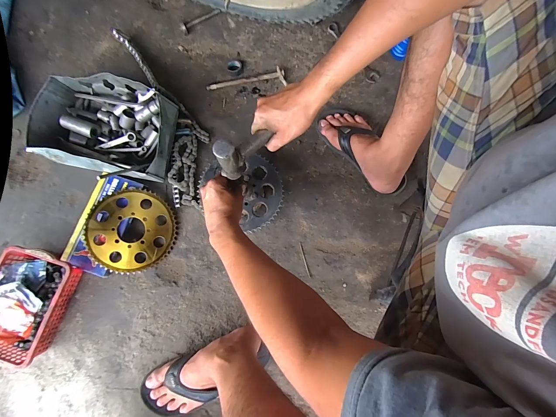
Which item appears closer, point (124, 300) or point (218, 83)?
point (124, 300)

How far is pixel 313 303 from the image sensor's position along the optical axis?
31.4 centimetres

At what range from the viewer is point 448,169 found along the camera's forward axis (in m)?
0.384

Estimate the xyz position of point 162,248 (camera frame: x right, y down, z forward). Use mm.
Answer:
(-291, 101, 662)

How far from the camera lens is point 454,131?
0.368m

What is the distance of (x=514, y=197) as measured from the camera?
186 millimetres

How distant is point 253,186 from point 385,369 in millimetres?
515

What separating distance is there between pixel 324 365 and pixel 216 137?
0.641 metres

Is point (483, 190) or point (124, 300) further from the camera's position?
point (124, 300)

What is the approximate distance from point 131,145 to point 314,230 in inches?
20.82

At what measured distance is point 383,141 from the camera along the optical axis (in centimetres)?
56.6

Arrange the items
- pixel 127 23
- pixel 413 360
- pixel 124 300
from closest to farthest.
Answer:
pixel 413 360 < pixel 124 300 < pixel 127 23

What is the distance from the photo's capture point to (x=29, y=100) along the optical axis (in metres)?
0.765

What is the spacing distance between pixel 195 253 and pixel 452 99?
23.82 inches

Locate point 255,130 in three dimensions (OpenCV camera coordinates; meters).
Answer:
(-0.039, -0.135, 0.452)

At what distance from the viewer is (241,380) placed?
1.296 ft

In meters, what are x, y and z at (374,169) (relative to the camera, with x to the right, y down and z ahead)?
(0.227, -0.092, 0.617)

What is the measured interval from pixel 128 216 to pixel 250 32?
641mm

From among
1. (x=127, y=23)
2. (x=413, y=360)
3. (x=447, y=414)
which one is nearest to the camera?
(x=447, y=414)

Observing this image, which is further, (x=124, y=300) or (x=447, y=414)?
(x=124, y=300)

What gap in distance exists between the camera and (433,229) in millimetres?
402

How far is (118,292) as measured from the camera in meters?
0.638

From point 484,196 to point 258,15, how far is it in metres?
0.798
